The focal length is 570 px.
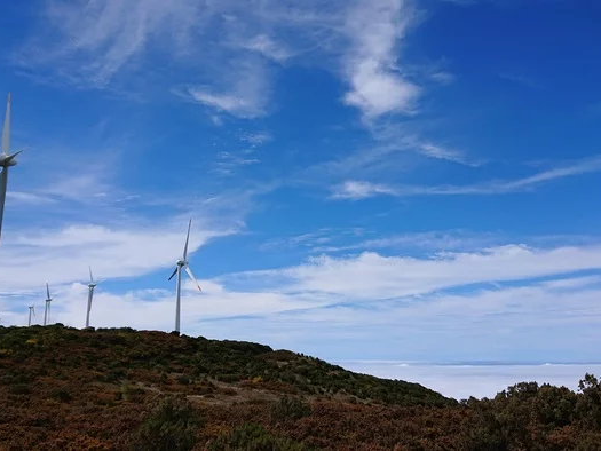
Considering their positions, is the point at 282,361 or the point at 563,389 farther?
the point at 282,361

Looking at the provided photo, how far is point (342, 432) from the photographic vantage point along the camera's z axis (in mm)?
19886

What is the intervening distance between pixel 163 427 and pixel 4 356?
31581 millimetres

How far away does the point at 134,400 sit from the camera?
97.7 feet

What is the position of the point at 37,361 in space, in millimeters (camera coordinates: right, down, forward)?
(-19424, 10013, 40944)

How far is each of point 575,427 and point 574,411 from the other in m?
1.78

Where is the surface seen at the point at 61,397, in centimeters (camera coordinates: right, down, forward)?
(-1271, 916, 2953)

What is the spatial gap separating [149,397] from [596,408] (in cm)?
2141

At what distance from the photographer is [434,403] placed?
39.3m

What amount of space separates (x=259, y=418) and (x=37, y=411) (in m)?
10.2

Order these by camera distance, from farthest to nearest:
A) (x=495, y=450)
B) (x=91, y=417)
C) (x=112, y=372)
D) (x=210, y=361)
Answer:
(x=210, y=361)
(x=112, y=372)
(x=91, y=417)
(x=495, y=450)

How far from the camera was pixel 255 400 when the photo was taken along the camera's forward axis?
33.4 meters

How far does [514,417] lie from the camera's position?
17.6 m

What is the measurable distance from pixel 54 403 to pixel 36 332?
30246mm

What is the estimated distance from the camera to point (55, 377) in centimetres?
3636

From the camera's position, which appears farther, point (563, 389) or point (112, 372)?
point (112, 372)

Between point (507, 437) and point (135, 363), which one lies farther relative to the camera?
point (135, 363)

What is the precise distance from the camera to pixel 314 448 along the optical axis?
1704 centimetres

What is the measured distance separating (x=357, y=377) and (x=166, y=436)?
41671 millimetres

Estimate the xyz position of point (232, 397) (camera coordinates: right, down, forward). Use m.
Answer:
(-4.14, 10.54, 34.42)

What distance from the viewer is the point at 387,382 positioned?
5566 centimetres

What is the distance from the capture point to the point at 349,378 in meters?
52.5

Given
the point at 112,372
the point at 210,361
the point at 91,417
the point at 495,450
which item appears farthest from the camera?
the point at 210,361
